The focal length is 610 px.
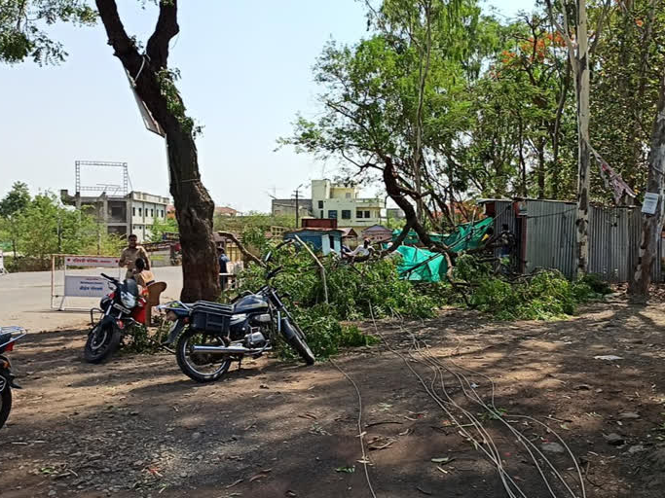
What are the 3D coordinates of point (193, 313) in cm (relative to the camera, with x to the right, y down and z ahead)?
(-153, 71, 675)

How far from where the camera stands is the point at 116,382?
6838 millimetres

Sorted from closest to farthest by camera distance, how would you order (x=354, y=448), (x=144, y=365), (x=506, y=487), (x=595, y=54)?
1. (x=506, y=487)
2. (x=354, y=448)
3. (x=144, y=365)
4. (x=595, y=54)

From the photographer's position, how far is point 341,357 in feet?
26.0

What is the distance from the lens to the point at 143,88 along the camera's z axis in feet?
35.6

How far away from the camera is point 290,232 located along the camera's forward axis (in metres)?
19.0

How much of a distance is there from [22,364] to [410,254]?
9.65 m

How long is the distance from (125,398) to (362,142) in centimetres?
2239

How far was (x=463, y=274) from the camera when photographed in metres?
13.6

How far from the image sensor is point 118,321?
8064mm

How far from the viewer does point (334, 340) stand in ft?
27.0

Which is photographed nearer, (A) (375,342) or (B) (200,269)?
(A) (375,342)

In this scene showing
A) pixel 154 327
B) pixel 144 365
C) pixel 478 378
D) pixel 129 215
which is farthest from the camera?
pixel 129 215

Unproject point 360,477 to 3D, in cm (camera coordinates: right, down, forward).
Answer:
(18, 147, 395)

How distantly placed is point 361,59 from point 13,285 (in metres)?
16.2

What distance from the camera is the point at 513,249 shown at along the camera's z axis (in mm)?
16364

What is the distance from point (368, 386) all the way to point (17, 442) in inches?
125

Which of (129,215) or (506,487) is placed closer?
(506,487)

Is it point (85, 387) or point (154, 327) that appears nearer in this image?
point (85, 387)

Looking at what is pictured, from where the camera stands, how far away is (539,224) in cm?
1614

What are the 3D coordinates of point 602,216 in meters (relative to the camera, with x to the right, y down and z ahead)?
(7.21, -0.87, 16.30)

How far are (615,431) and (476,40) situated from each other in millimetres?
23135

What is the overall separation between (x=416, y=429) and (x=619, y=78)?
15.0 meters
